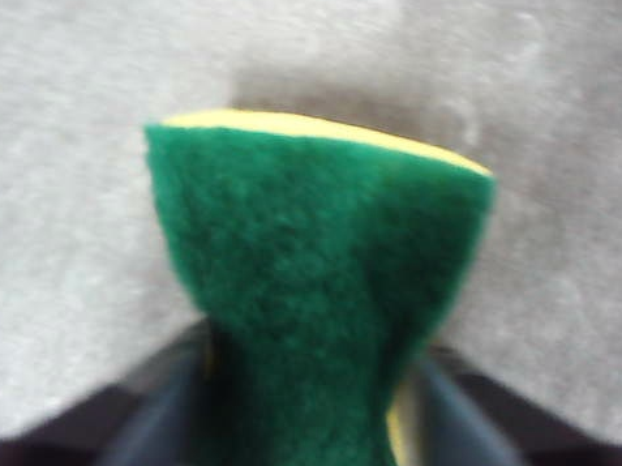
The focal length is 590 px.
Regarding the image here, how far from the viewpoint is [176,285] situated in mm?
140

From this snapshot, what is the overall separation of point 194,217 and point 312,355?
3.4 cm

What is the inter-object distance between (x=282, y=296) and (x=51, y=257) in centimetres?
6.8

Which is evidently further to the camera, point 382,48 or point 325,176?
point 382,48

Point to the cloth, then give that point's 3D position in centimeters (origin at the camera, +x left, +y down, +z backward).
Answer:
(320, 296), at (-0.2, 1.2, -10.8)

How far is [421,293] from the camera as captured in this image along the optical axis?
11.2 centimetres

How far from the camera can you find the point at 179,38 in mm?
136

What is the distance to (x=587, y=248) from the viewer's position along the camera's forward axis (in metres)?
0.128

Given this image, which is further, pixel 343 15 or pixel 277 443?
pixel 343 15

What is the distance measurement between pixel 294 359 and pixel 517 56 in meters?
0.080

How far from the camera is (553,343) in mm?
130

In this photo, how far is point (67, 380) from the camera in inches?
5.73

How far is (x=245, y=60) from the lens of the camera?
0.134 meters

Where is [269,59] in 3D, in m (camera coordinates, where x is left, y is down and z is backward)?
(0.010, -0.040, -0.133)

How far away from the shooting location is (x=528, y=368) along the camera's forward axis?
0.131 meters

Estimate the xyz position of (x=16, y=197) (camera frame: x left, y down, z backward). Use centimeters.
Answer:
(7.2, -0.9, -14.4)

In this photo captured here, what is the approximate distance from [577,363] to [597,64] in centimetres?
6.4
